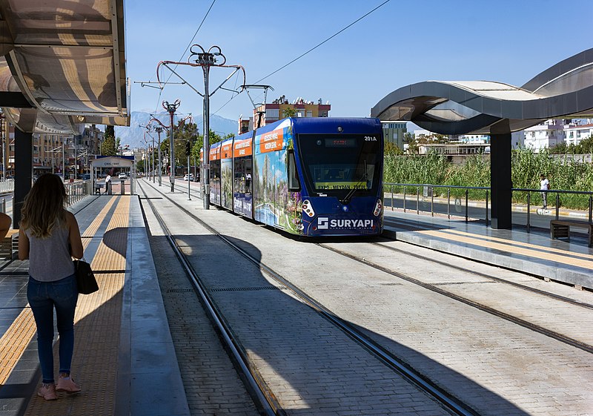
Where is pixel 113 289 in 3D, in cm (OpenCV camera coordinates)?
(-266, 118, 966)

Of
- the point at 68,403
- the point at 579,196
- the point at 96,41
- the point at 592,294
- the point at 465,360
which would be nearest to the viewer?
the point at 68,403

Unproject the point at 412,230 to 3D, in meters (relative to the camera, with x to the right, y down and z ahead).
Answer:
(3.24, 0.64, 18.67)

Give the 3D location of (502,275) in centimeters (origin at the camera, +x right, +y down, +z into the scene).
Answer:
(369, 121, 1195)

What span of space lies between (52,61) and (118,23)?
6.40ft

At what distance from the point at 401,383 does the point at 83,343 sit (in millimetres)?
3075

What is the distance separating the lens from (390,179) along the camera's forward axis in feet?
141

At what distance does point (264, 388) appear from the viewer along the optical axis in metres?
5.69

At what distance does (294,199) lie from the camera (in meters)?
17.0

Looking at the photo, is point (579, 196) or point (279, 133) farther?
point (279, 133)

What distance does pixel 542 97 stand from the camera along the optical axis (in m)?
14.4

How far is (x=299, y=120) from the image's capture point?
1733 cm

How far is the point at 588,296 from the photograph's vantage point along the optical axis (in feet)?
32.9

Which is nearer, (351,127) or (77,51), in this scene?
(77,51)

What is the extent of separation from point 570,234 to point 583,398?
38.4 ft

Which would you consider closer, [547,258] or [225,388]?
[225,388]

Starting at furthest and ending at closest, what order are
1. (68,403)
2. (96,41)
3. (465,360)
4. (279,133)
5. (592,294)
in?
1. (279,133)
2. (592,294)
3. (96,41)
4. (465,360)
5. (68,403)

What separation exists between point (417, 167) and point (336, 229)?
26713 mm

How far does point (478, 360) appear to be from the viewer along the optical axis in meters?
6.52

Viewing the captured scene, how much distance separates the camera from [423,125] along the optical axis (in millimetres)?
20219

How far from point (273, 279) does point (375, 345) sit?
4.55 metres

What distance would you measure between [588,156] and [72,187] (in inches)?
1272

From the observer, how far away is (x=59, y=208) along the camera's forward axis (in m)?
4.98
